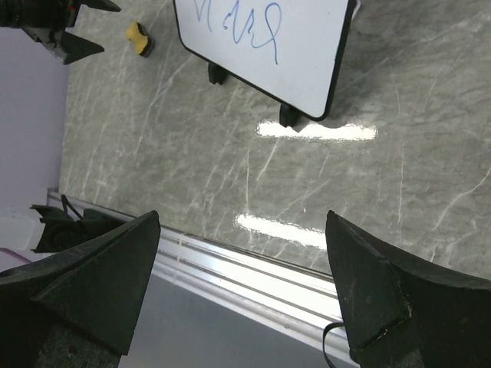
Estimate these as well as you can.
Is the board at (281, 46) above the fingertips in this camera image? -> Yes
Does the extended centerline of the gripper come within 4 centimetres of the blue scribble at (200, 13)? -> No
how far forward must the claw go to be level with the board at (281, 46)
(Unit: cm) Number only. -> 25.8
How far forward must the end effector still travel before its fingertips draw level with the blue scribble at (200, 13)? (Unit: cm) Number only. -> 36.8
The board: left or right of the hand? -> right
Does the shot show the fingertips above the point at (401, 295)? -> Yes
